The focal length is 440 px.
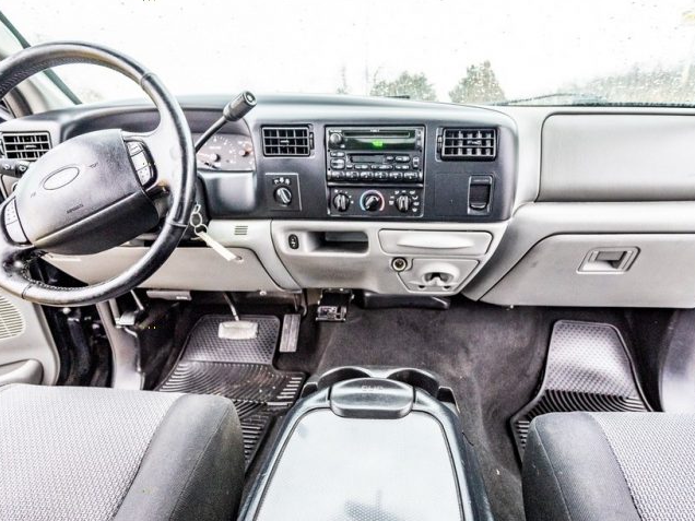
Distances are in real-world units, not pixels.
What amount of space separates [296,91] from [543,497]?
4.29ft

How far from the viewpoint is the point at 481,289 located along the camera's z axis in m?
1.70

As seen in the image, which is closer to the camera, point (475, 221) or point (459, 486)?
point (459, 486)

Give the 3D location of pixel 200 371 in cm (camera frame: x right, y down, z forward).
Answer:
(-68, 52, 208)

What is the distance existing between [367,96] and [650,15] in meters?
0.88

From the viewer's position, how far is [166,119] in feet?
3.44

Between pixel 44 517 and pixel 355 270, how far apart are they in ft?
3.54

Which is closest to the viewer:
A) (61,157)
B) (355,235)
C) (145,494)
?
(145,494)

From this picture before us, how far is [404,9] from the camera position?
1386 mm

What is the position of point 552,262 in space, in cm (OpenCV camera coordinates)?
(69, 1, 148)

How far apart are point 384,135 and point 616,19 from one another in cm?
80

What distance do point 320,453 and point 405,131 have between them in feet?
2.96

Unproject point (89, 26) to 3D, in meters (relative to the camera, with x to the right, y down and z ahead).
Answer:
(-0.84, -0.76, 1.50)

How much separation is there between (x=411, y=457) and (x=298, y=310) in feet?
3.97

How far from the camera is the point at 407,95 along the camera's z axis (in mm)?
1492

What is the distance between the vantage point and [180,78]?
1496 mm

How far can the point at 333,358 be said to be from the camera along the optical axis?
6.69 feet

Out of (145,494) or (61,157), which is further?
(61,157)

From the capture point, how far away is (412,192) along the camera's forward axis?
4.47 ft

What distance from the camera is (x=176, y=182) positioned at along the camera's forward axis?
41.3 inches

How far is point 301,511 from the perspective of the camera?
0.90 meters

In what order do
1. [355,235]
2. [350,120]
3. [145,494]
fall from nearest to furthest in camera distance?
[145,494] < [350,120] < [355,235]

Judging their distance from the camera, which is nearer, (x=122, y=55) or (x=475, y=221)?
(x=122, y=55)
